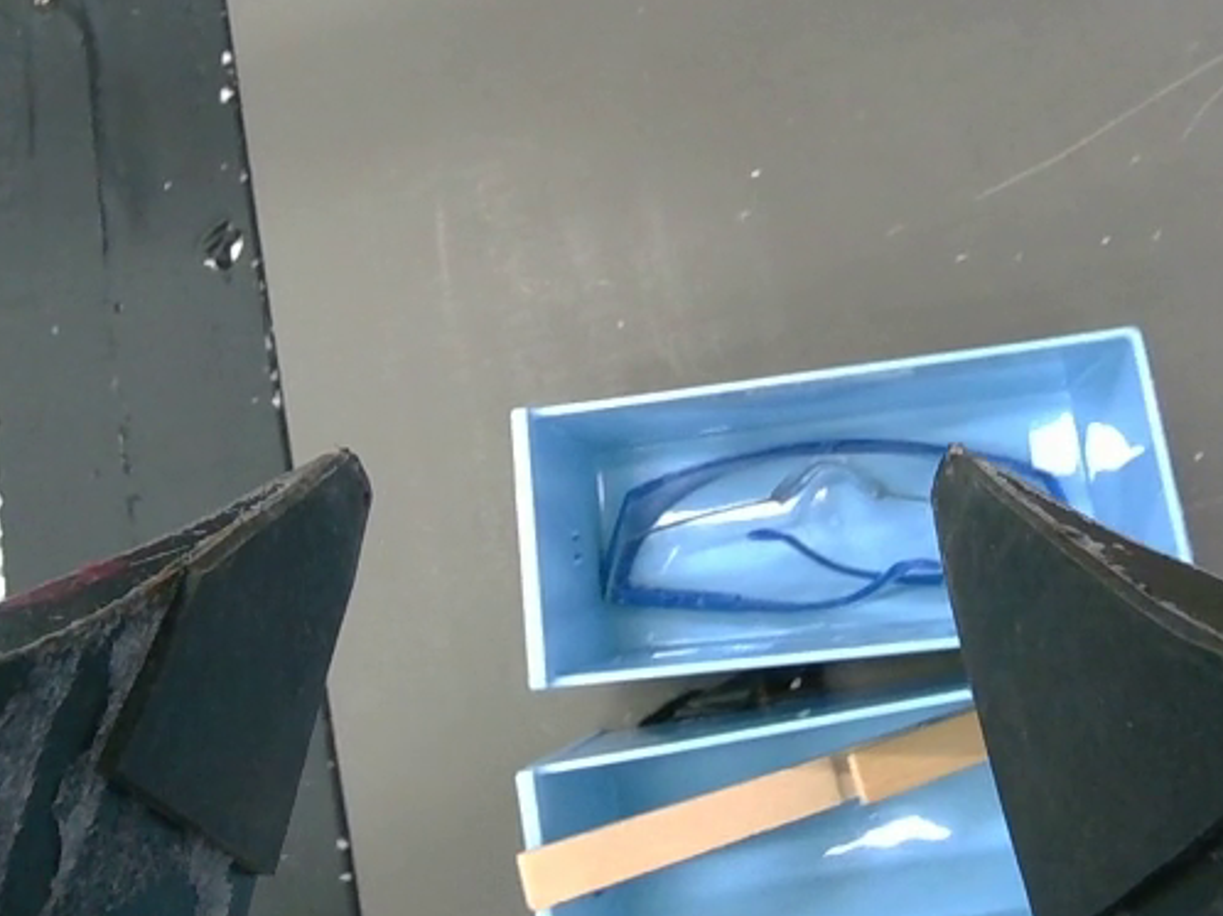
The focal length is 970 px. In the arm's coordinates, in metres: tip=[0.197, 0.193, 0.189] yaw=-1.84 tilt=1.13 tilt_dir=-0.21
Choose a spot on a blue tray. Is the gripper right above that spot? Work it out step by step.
Blue tray: at (1062, 406)
Where the gripper would land: (723, 545)
Gap right in the image ~ 0.110 m
Gap up in the image ~ 0.043 m
Image right, in the arm's axes = (cos(yaw), sin(yaw)) = (cos(-1.84), sin(-1.84)) = (-0.266, -0.964)
Image up, in the arm's axes = (-sin(yaw), cos(yaw)) = (0.964, -0.266)
Move = gap right * image right + gap up * image up = 0.110 * (-0.266, -0.964) + 0.043 * (0.964, -0.266) = (0.012, -0.117) m
Goal = tip + move = (0.197, 0.193) + (0.012, -0.117) = (0.209, 0.076) m
Length of the move = sqrt(0.012**2 + (-0.117)**2) = 0.118 m
Lined up (within 0.02 m)? 0.118 >= 0.02, so no
